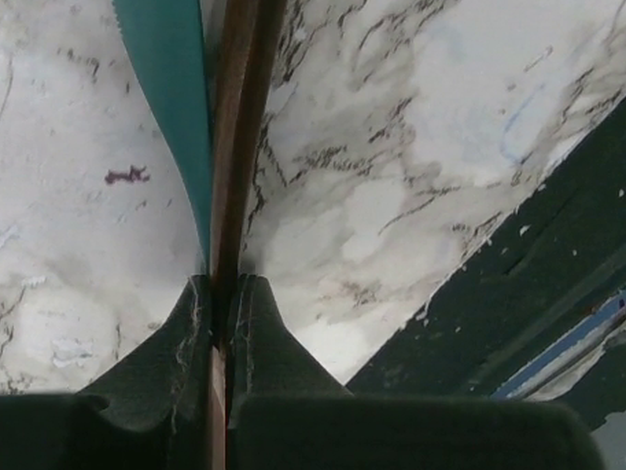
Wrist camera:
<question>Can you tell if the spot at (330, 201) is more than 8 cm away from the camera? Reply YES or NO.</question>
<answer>YES</answer>
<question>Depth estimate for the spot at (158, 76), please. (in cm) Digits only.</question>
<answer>10.4</answer>
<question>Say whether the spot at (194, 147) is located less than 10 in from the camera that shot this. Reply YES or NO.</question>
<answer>YES</answer>
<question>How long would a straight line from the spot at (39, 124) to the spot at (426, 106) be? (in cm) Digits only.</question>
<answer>7.8</answer>
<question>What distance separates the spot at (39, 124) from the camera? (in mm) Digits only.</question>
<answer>110</answer>
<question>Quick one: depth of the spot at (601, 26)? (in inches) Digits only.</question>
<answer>4.7</answer>
